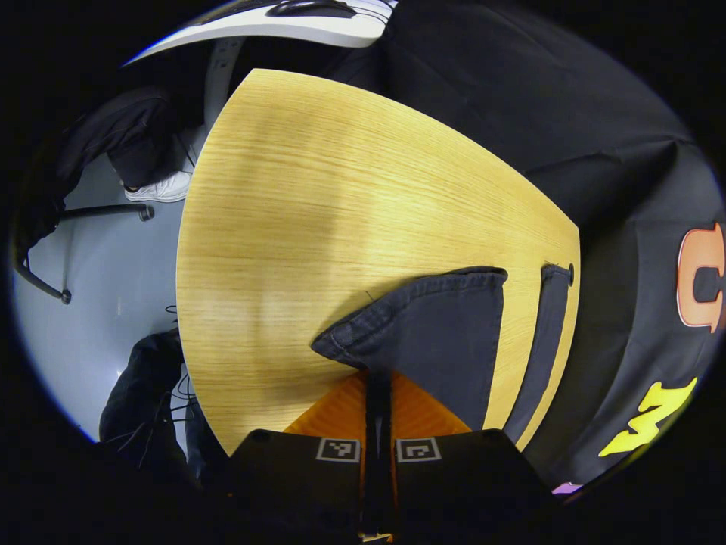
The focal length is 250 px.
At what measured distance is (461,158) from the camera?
177mm

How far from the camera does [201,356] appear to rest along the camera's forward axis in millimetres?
95

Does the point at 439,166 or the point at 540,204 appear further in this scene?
the point at 540,204

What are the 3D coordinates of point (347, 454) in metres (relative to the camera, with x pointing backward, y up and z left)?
(-0.058, -0.068, 0.007)

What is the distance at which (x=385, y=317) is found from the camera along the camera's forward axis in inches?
5.35

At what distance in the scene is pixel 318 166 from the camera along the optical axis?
0.398ft

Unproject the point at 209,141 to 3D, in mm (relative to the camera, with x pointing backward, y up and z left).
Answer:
(-91, 79, 83)

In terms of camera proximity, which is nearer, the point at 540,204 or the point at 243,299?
the point at 243,299

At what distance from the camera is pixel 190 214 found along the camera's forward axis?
0.092 m

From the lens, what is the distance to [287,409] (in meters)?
0.115

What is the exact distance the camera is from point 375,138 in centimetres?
13.7

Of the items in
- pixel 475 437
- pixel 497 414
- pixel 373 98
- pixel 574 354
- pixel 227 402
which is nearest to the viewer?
pixel 475 437

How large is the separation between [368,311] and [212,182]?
0.114 m

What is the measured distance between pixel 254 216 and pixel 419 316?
0.117m

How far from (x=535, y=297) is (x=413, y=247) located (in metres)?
0.219

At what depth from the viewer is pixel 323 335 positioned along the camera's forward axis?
0.402 feet

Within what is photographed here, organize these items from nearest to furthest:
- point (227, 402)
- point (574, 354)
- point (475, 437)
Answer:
point (475, 437)
point (227, 402)
point (574, 354)

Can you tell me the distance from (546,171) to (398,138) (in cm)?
63.9

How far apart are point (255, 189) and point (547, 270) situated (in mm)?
344

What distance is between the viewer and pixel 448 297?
0.524ft

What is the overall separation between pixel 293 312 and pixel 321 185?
0.077 metres

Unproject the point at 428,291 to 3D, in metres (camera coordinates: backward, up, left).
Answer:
(-0.151, -0.014, -0.042)

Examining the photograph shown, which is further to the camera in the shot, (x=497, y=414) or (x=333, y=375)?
(x=497, y=414)
